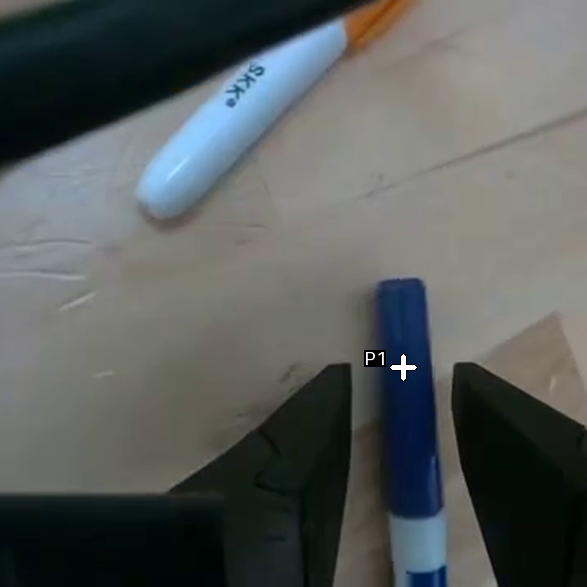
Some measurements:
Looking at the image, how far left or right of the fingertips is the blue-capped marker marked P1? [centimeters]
It comes to 0.2 centimetres to the left.
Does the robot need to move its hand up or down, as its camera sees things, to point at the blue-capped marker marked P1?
Move up in the image.
